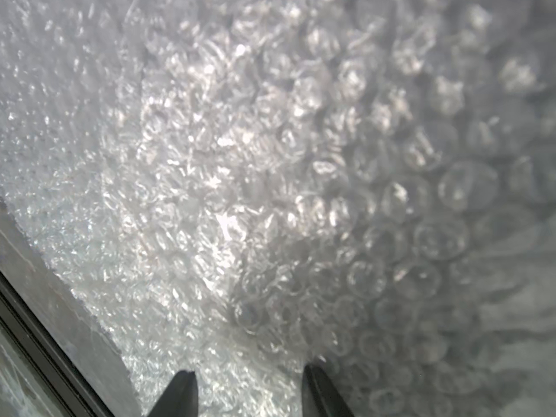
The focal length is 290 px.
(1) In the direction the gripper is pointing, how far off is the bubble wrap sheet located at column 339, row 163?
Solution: 0.8 centimeters
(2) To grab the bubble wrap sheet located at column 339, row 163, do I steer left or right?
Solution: Right
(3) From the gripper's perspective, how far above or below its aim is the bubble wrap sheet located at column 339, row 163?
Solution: 6.7 centimeters up
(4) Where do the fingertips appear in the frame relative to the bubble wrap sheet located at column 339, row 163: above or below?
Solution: Below
